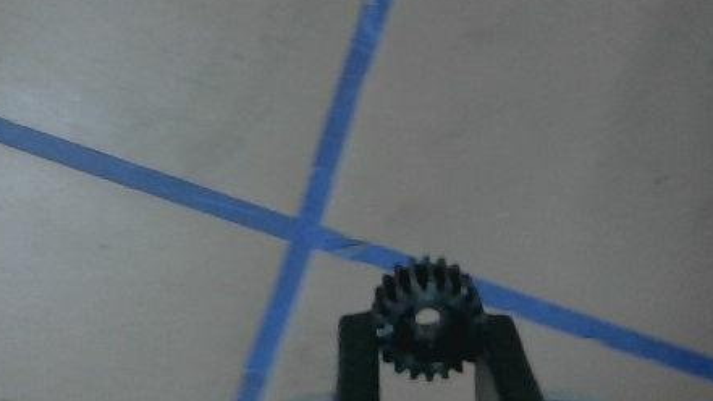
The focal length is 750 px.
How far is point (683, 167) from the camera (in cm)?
29.3
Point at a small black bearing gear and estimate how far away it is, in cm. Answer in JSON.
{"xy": [437, 343], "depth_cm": 15.3}
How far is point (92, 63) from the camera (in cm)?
29.0
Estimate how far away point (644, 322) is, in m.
0.301
